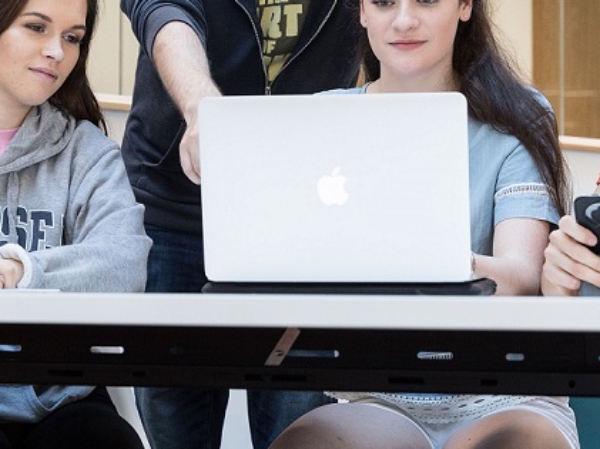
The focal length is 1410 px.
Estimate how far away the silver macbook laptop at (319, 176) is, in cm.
146.5
